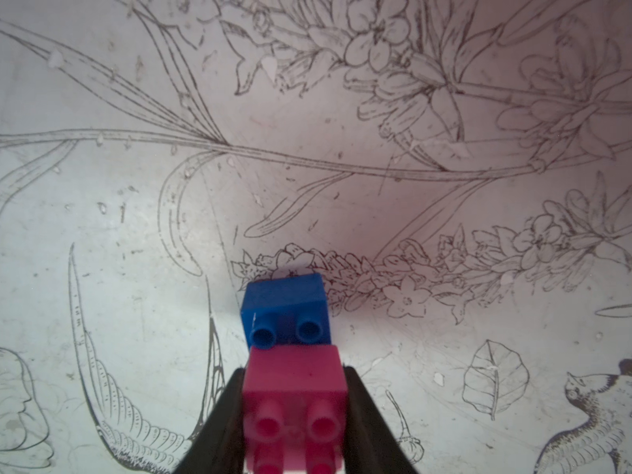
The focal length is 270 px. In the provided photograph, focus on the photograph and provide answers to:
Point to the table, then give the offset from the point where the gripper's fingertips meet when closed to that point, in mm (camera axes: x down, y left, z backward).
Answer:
(85, 184), offset (-67, 78, 4)

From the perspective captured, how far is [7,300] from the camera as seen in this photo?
10.3cm

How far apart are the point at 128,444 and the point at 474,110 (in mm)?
215

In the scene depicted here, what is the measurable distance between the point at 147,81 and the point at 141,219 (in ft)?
0.150

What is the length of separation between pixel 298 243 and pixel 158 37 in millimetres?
81

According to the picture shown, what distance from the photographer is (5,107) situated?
8.1 cm

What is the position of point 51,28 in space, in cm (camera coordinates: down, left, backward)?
(-6.1, 8.4, -7.6)

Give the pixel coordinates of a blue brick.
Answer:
[283, 297]

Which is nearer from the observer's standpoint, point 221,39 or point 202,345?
point 221,39

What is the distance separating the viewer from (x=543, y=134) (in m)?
0.104

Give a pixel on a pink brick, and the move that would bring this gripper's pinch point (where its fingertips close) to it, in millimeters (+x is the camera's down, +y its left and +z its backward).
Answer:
[291, 374], offset (-10, 0, 14)

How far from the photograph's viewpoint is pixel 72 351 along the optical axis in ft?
0.373

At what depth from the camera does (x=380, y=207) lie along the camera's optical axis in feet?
0.350

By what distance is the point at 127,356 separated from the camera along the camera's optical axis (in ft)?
0.385

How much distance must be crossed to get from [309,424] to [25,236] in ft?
0.408

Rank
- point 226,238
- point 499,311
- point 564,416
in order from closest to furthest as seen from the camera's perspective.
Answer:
point 226,238 → point 499,311 → point 564,416

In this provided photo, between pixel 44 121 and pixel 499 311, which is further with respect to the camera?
pixel 499 311

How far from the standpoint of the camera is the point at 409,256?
4.52 inches

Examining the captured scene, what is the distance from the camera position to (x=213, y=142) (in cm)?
9.2

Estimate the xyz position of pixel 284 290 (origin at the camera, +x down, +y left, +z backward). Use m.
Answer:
(0.019, 0.012, -0.101)
